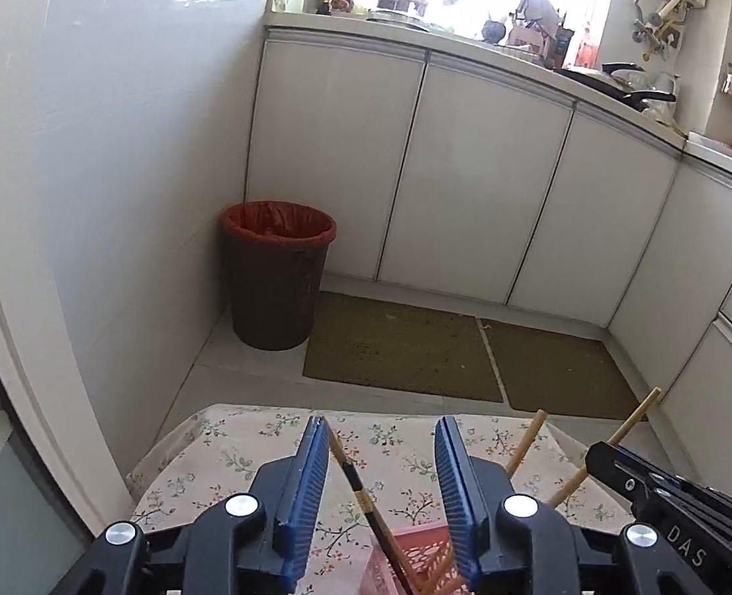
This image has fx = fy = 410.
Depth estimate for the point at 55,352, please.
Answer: About 22.8 cm.
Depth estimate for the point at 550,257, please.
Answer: About 111.5 cm.
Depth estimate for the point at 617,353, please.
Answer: About 117.6 cm.
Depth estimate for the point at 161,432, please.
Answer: About 70.6 cm.
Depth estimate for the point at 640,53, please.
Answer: About 118.5 cm.
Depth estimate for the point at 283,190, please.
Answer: About 105.0 cm.
